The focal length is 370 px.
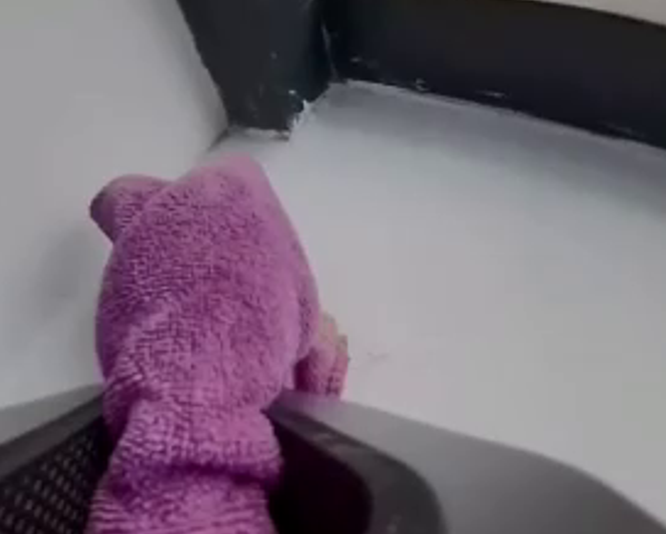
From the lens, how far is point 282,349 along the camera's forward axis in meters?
0.09

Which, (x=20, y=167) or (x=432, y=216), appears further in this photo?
(x=432, y=216)

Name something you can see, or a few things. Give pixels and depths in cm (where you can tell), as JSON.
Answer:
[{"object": "white sill", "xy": [583, 295]}, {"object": "purple cloth", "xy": [187, 417], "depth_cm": 6.3}]

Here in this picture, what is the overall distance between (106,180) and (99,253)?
0.04 meters

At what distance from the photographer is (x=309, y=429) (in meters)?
0.08

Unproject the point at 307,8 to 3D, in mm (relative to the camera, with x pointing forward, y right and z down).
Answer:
(147, -4, -116)

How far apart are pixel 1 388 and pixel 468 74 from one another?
0.831ft

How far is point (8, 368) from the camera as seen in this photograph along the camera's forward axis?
0.403 ft

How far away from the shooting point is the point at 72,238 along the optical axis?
5.08 inches

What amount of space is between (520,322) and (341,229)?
0.235ft

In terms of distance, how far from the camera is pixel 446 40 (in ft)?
0.49

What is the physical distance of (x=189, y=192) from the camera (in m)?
0.09

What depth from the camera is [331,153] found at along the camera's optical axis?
0.17 meters

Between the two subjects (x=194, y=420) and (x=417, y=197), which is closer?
(x=194, y=420)

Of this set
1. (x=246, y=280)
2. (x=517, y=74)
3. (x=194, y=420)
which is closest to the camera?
(x=194, y=420)

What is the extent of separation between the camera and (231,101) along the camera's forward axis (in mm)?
172

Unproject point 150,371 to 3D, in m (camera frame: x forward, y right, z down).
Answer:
(0.066, -0.034, 0.022)

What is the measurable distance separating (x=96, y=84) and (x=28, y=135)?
0.115ft
